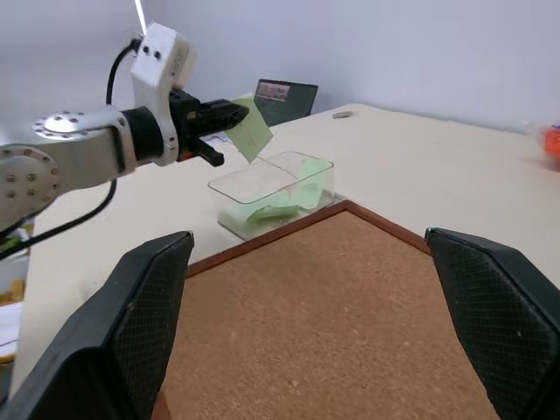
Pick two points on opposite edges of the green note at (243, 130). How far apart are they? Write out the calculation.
True size ~ 4.5 cm
Edge pixels: (229, 138), (263, 120)
Apparent size = sqrt((263 - 229)**2 + (138 - 120)**2) = 38 px
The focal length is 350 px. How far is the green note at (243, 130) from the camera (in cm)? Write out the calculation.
Distance = focal length * true size / apparent size = 350 * 4.5 / 38 = 41.4 cm
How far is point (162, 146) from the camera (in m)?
0.31
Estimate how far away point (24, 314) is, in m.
0.34
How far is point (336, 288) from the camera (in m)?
0.31
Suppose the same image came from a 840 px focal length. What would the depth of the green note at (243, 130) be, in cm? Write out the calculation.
Distance = focal length * true size / apparent size = 840 * 4.5 / 38 = 99.5 cm
